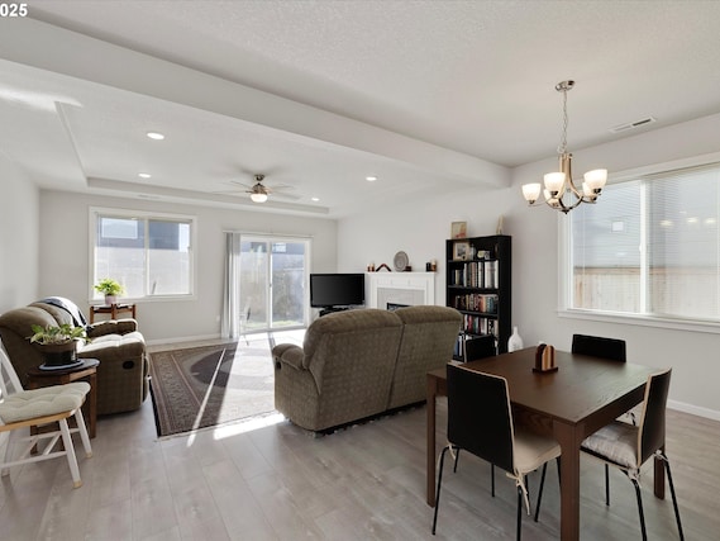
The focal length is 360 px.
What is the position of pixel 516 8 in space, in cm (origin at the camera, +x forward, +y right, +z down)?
(179, 81, -134)

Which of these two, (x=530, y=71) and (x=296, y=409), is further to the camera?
(x=296, y=409)

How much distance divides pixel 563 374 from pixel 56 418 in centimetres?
299

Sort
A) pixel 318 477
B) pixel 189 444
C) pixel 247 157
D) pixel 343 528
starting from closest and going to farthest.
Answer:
pixel 343 528 → pixel 318 477 → pixel 189 444 → pixel 247 157

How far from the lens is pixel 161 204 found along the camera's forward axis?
639 cm

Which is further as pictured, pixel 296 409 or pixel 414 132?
pixel 414 132

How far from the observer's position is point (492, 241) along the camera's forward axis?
4602mm

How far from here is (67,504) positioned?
206 centimetres

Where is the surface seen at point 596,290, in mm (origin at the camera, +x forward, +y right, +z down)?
(3855, 2633, 224)

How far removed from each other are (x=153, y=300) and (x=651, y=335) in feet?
23.1

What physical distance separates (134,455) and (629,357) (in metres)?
4.47

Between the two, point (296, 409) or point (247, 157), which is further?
point (247, 157)

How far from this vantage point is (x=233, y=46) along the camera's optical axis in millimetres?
2192

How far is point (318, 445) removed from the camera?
2690mm

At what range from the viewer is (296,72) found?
2475 mm

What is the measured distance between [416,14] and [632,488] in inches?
118

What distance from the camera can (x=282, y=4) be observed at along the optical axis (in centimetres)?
183

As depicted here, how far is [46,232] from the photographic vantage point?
5572 millimetres

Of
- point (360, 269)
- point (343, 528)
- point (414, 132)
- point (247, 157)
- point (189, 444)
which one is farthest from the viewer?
point (360, 269)

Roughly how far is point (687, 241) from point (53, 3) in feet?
16.0

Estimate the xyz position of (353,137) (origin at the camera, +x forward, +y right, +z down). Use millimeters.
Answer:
(3241, -52, -1206)

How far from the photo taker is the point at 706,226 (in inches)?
120

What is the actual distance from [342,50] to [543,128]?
7.15ft
